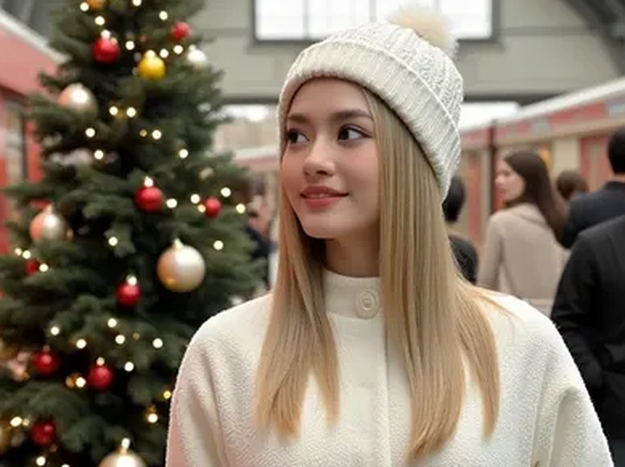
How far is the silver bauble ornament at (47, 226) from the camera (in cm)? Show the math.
Endpoints: (47, 206), (47, 240)
True size ≈ 10.3 cm
Size in pixels = 240 - 206 = 34 px
Focal length ≈ 1340 px
Distance from the camera = focal length * true size / size in pixels = 1340 * 10.3 / 34 = 405.9 cm
